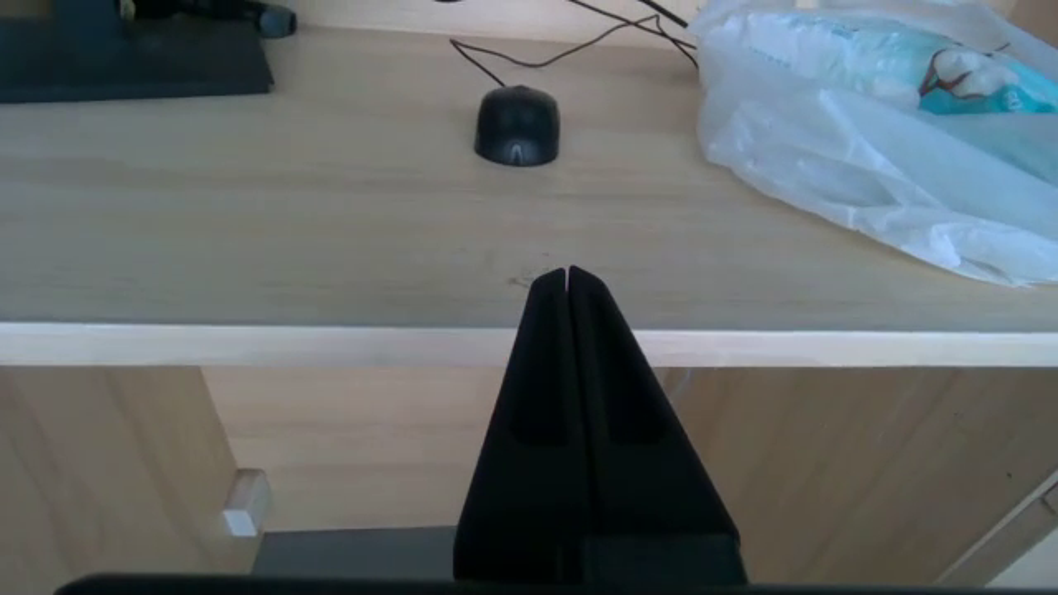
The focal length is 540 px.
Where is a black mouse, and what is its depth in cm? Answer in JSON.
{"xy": [516, 141], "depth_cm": 32.5}
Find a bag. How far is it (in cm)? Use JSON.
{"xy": [880, 116], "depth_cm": 27.6}
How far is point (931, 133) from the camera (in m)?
0.266
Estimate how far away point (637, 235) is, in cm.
27.4
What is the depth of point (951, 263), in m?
0.263
